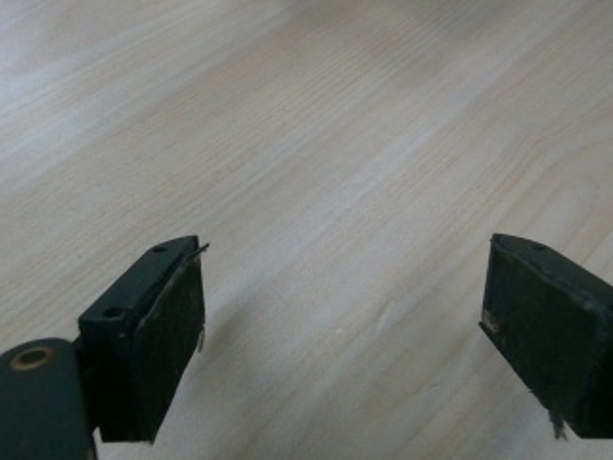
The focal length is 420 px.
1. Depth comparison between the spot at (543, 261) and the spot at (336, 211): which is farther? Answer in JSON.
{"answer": "spot at (336, 211)"}
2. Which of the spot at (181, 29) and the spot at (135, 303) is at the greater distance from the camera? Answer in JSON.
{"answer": "spot at (181, 29)"}
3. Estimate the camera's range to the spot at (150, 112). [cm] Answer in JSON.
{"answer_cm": 15.2}
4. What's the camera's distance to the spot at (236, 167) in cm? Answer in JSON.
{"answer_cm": 14.0}
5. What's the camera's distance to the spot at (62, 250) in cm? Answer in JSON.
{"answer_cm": 12.7}
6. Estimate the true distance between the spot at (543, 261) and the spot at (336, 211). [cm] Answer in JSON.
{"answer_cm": 6.5}
